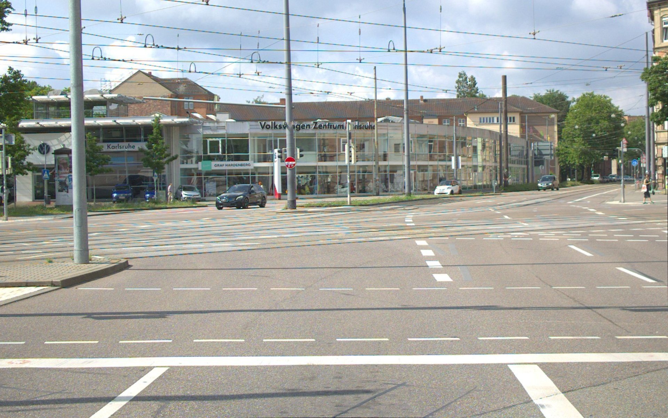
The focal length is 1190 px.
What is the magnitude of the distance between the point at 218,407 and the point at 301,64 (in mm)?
54300

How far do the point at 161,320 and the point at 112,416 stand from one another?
18.1ft

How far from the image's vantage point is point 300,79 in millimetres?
61862

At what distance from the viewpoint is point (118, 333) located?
486 inches

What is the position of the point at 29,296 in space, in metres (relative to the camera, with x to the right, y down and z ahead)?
(-4.02, 1.22, 15.87)

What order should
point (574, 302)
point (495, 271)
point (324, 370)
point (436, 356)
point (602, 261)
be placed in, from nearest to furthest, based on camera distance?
point (324, 370)
point (436, 356)
point (574, 302)
point (495, 271)
point (602, 261)

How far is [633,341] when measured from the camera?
39.1ft

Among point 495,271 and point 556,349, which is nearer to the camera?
point 556,349

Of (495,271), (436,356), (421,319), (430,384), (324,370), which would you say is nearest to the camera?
(430,384)

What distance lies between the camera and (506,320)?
1348cm

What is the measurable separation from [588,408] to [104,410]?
333cm

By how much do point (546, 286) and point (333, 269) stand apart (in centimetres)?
465

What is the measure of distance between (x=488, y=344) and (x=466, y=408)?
3355mm

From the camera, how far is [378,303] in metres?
15.6

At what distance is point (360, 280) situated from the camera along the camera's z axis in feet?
63.4

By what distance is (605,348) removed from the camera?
11287 millimetres

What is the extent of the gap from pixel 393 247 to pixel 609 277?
760 cm

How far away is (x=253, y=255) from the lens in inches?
960

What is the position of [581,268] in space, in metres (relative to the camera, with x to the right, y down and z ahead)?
(4.55, 1.15, 21.73)

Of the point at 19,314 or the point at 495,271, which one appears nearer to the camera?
the point at 19,314

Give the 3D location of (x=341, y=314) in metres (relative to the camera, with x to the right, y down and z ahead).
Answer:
(0.12, 1.30, 14.16)

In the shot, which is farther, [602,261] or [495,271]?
[602,261]

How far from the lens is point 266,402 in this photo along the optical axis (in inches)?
334
